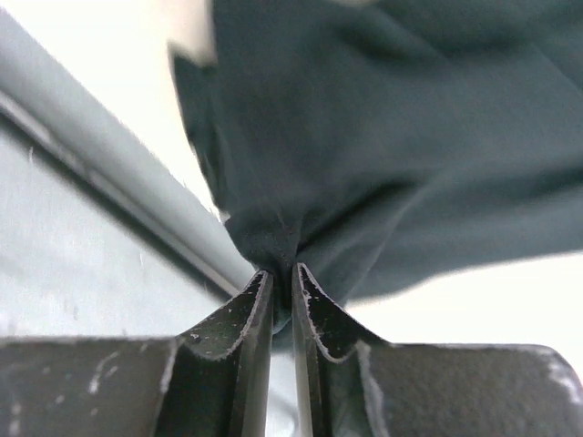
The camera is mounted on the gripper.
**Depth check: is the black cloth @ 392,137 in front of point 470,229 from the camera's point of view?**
yes

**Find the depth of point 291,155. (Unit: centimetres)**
16.7cm

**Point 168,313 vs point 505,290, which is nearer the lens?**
point 168,313

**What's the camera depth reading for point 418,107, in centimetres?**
15.8cm

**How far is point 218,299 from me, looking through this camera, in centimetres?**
22.8cm

